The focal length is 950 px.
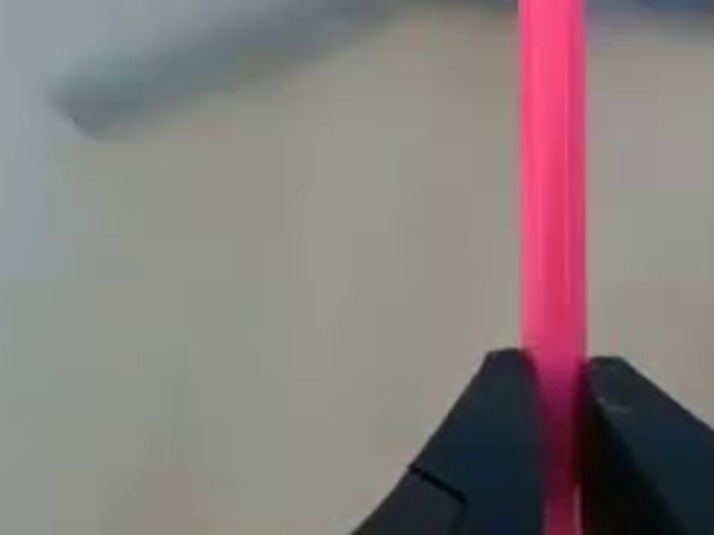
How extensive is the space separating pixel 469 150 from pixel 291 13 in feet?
0.203

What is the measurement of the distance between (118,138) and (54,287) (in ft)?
0.131

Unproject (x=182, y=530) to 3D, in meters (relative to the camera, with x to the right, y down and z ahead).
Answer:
(-0.036, 0.056, 0.208)

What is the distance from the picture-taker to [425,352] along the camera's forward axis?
200mm

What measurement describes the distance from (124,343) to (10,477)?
0.039 meters

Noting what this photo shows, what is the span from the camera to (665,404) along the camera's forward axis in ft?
0.296

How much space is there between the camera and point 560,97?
9.5 centimetres

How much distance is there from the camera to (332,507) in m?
0.198

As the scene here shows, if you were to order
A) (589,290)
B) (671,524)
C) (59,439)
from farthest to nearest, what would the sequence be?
(59,439), (589,290), (671,524)

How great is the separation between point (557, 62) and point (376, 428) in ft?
0.391

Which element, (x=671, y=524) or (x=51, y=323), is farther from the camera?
(x=51, y=323)

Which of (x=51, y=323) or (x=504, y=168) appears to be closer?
(x=504, y=168)

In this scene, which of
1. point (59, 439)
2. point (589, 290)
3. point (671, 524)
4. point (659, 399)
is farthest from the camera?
point (59, 439)

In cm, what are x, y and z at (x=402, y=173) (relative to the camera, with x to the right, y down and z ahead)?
(1.1, -2.1, 21.4)

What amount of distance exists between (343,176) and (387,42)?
1.37 inches

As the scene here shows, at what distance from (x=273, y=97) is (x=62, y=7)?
0.073m

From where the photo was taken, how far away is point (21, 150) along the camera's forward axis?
10.03 inches

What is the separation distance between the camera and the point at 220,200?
0.229m

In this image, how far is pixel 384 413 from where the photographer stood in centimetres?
19.9

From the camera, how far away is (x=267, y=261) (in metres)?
0.220

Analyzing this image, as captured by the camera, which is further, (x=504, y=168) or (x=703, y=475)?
(x=504, y=168)

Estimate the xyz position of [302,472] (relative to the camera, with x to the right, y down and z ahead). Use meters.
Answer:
(-0.011, 0.043, 0.202)

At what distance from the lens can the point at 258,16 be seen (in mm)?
241
